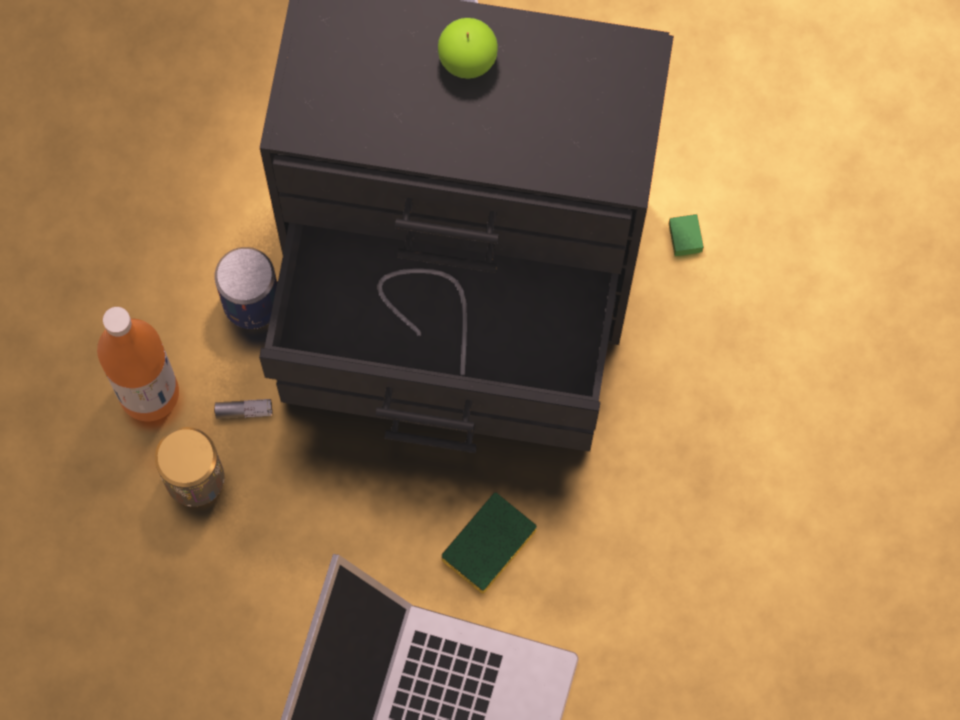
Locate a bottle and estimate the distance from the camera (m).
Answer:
(137,366), 2.880 m

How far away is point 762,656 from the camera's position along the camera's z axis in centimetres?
299.3

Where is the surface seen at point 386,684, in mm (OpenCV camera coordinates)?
(-112, 390, 2967)

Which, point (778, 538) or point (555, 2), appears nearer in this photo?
point (778, 538)

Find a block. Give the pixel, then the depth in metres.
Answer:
(686, 235), 3.126 metres

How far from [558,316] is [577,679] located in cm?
44.7

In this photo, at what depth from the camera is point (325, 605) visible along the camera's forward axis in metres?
2.822

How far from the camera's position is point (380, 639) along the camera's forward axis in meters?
2.940

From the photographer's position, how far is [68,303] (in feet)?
10.223

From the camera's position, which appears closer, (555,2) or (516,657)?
(516,657)

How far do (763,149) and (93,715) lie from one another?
1.106m

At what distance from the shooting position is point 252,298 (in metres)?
3.004

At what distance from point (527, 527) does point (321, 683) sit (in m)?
0.341

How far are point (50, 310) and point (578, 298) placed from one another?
691mm

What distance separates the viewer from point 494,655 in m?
2.978

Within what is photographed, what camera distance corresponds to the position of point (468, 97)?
2661mm

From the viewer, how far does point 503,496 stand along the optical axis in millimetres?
3048

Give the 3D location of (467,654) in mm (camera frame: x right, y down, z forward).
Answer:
(-15, 355, 2979)
